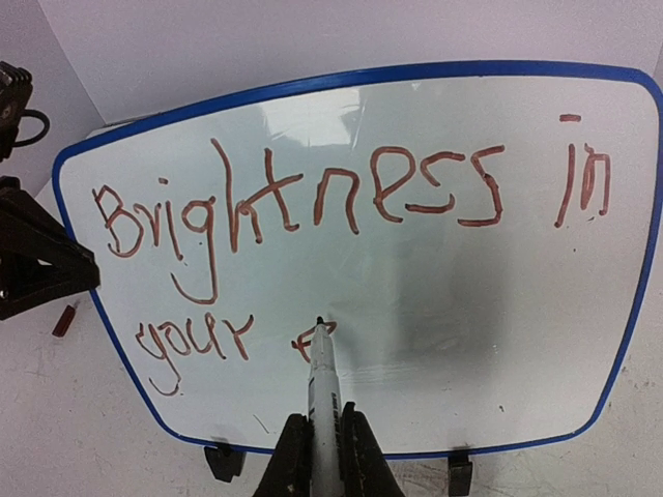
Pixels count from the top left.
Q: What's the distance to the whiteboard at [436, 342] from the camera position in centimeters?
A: 15.6 cm
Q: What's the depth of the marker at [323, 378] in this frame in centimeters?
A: 11.0 cm
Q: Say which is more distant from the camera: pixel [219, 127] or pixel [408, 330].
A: pixel [408, 330]
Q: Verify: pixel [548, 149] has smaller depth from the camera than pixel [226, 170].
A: yes
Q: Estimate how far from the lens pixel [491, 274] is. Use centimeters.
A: 13.8 cm
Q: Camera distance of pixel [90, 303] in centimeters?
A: 36.1 cm
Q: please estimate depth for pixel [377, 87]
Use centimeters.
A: 11.7 cm
